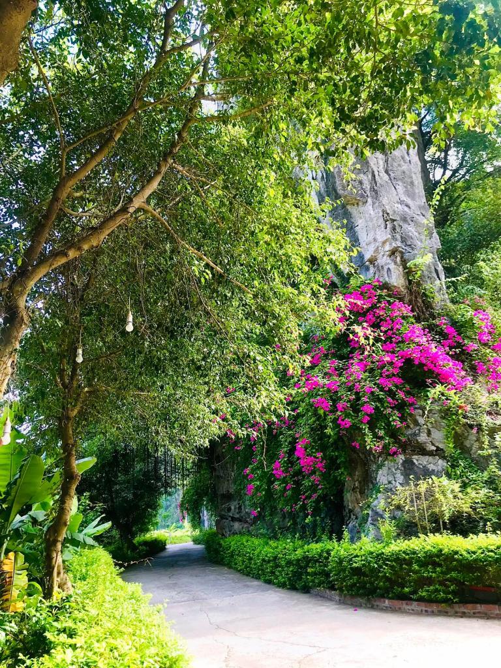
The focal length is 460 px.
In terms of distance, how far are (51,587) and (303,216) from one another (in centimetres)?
532

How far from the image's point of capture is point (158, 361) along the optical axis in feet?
20.7

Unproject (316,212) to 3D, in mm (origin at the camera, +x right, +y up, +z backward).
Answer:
(974, 1789, -6754)

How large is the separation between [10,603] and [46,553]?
561 mm

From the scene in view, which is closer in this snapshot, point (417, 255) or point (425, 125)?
point (417, 255)

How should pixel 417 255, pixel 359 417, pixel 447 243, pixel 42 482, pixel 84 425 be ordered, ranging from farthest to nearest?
pixel 447 243
pixel 417 255
pixel 359 417
pixel 84 425
pixel 42 482

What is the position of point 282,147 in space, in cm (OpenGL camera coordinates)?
(39, 227, -557)

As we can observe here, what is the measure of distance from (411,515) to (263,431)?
4558 mm

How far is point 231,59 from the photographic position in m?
4.47

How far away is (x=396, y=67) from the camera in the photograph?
3482mm

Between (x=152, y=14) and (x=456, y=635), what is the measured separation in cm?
754

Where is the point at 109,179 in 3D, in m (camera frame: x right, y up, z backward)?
(-1.65, 1.81, -5.36)

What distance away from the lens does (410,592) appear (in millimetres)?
6543

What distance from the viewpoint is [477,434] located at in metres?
8.64

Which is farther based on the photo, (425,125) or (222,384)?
(425,125)

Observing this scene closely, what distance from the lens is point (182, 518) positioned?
798 inches

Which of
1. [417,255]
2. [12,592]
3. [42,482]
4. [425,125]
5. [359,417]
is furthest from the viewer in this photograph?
[425,125]

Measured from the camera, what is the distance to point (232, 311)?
6.21 m

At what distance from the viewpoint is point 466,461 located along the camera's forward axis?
27.2 ft

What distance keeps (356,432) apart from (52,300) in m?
6.19

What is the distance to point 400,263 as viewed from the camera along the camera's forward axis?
10.9 meters

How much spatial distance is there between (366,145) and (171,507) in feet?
183
